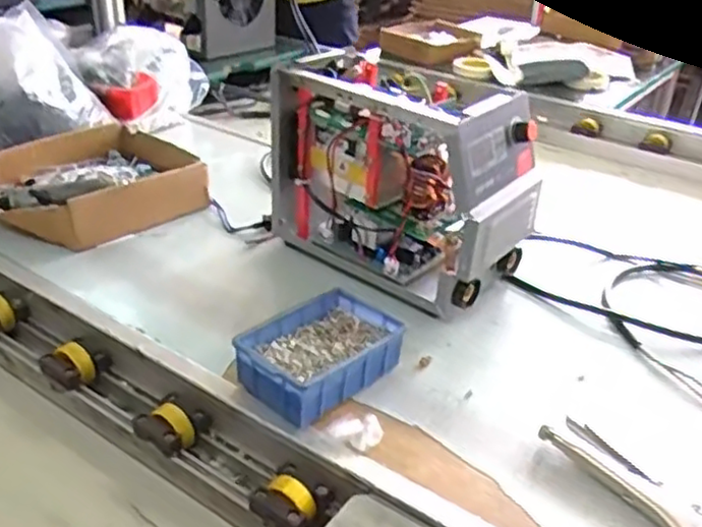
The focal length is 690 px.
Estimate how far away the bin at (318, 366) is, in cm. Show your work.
Opposite edges: (251, 395), (380, 311)
True size ≈ 14.8 cm
Apparent size = sqrt((380 - 251)^2 + (395 - 311)^2) = 154 px
Distance from the camera = focal length * true size / apparent size = 690 * 14.8 / 154 = 66.3 cm
